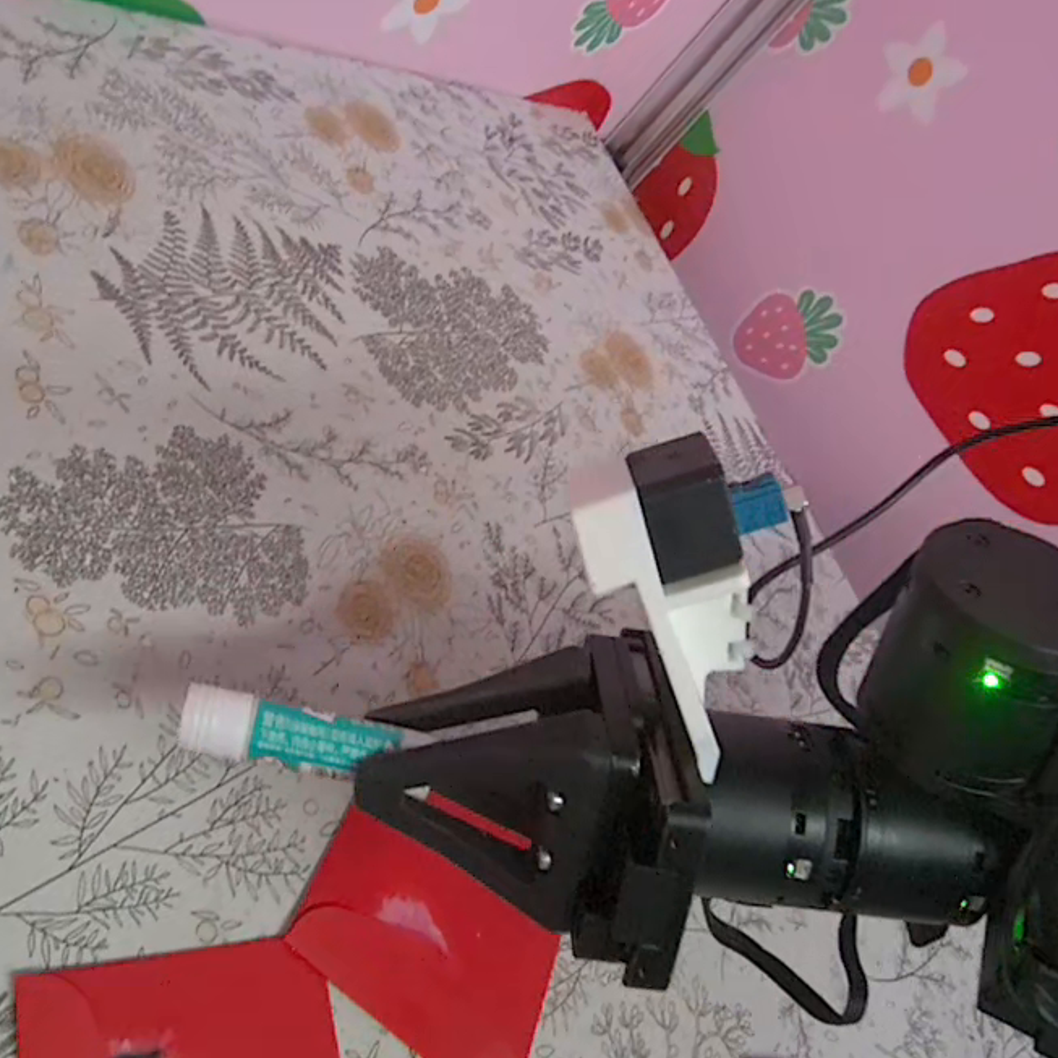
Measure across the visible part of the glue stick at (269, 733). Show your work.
Real size ≈ 5.8 cm
Endpoints: (181, 713), (367, 756)
Size in pixels = √((367 − 181)² + (756 − 713)²) = 191 px
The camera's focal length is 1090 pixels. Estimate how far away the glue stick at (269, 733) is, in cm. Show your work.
Distance from the camera = focal length × real size / size in pixels = 1090 × 5.8 / 191 = 33.1 cm
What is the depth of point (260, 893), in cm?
38.3
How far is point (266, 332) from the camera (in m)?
0.513
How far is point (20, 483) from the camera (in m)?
0.403
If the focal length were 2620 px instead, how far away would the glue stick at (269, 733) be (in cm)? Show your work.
Distance from the camera = focal length × real size / size in pixels = 2620 × 5.8 / 191 = 79.6 cm
